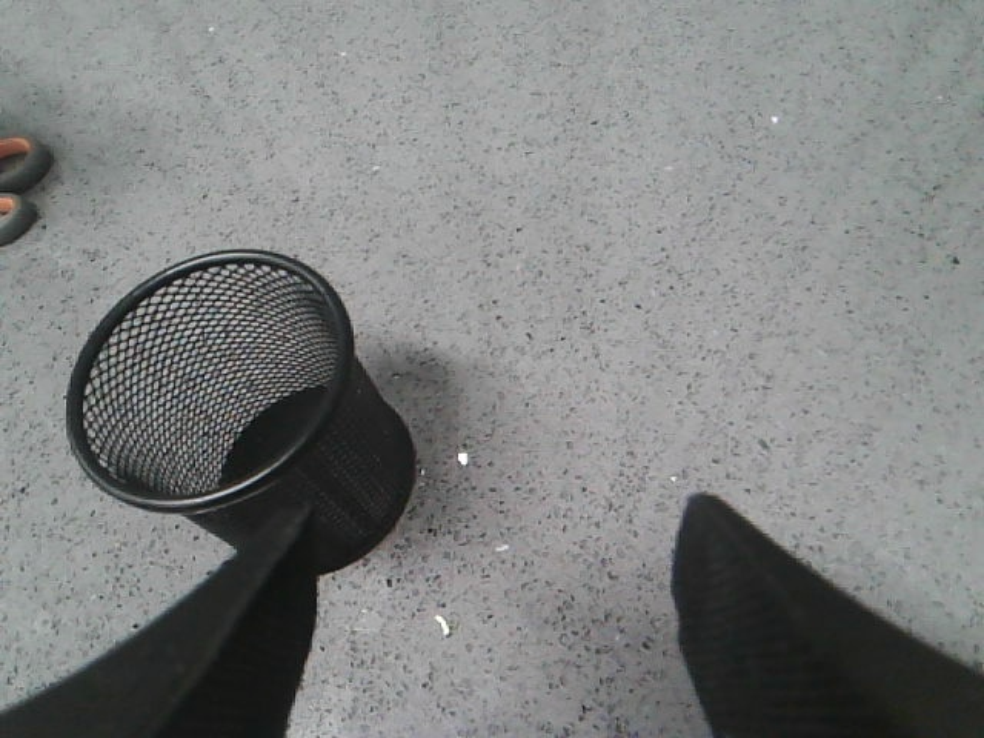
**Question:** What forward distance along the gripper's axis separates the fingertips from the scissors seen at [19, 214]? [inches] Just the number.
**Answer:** 12.2

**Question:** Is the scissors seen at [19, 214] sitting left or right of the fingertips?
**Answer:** left

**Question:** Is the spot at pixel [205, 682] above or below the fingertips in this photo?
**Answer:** below

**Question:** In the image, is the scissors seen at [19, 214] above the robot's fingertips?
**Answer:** yes

